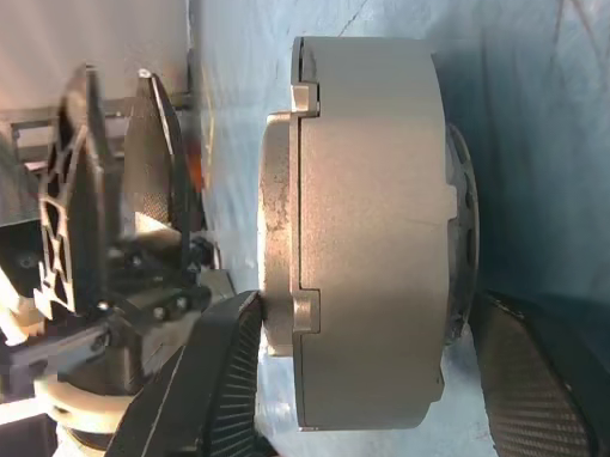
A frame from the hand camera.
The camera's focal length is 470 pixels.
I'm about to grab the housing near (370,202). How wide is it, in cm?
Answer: 4.6 cm
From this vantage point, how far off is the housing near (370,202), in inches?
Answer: 3.3 in
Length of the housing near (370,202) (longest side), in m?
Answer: 0.085 m
